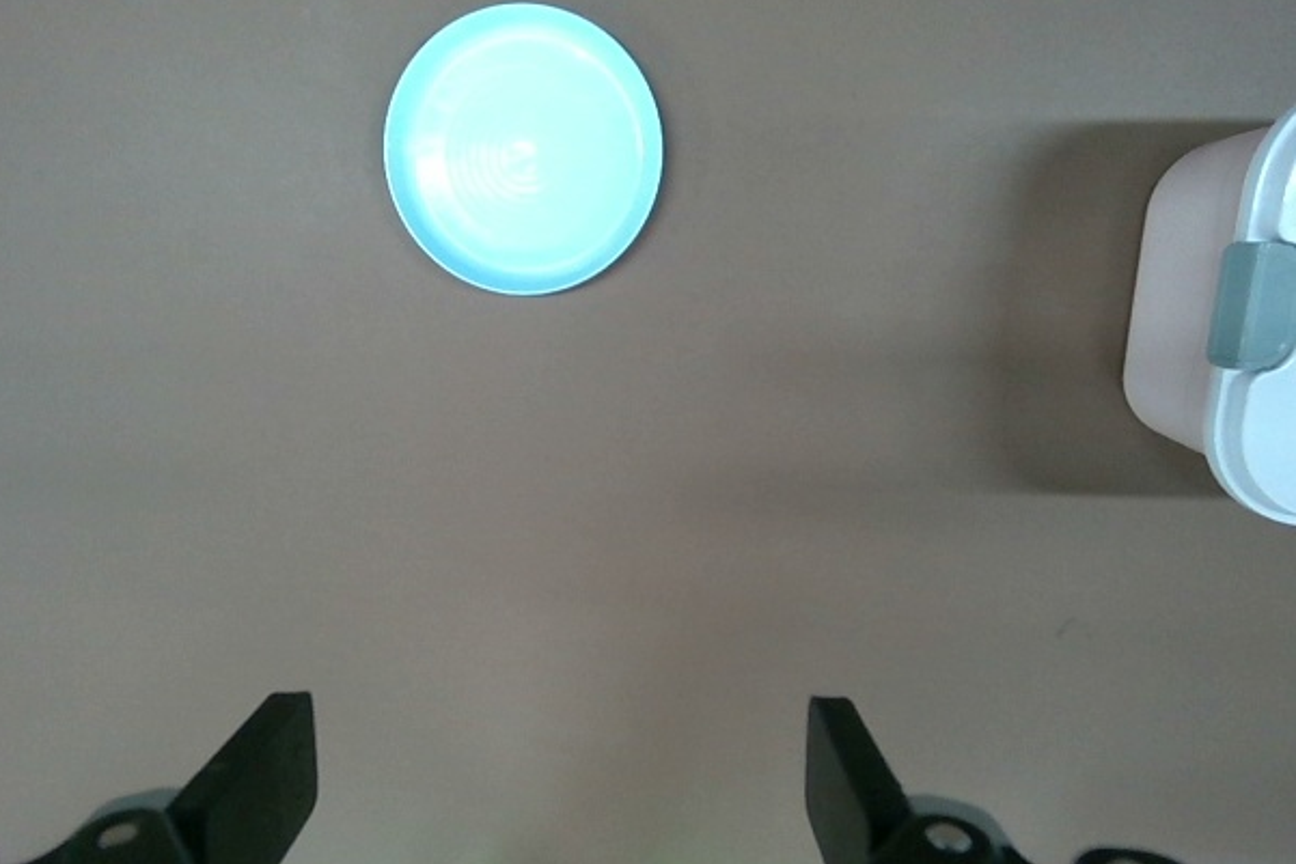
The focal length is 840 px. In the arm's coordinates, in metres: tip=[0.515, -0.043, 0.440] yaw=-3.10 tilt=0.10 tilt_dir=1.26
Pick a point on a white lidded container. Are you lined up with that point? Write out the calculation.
White lidded container: pixel (1219, 322)
Going straight down, the gripper lands at: (619, 402)
Offset right in the picture ~ 0.319 m
Offset up in the picture ~ 0.062 m
Picture right, in the arm's axes = (cos(yaw), sin(yaw)) = (cos(-3.10), sin(-3.10)) = (-0.999, -0.042)
Picture up, in the arm's axes = (-sin(yaw), cos(yaw)) = (0.042, -0.999)
Move = offset right * picture right + offset up * picture up = 0.319 * (-0.999, -0.042) + 0.062 * (0.042, -0.999) = (-0.316, -0.075) m
New position = tip + move = (0.515, -0.043) + (-0.316, -0.075) = (0.199, -0.118) m
Distance to move = sqrt((-0.316)**2 + (-0.075)**2) = 0.325 m
Lined up (within 0.02 m)? 0.325 >= 0.02, so no
